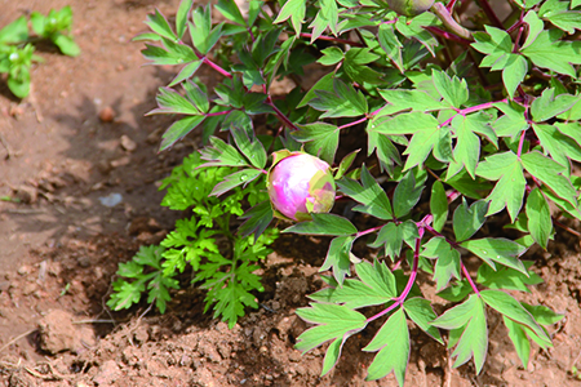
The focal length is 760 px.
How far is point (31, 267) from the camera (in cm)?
66.3
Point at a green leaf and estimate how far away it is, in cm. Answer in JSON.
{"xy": [362, 288], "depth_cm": 50.1}
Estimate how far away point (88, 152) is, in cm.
74.5
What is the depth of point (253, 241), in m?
0.579
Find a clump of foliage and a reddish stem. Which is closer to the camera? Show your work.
Clump of foliage: at (199, 247), depth ≈ 62.0 cm
Reddish stem: at (333, 39), depth ≈ 54.9 cm
Compare the depths: 54.9 < 62.0
Closer to the camera: reddish stem
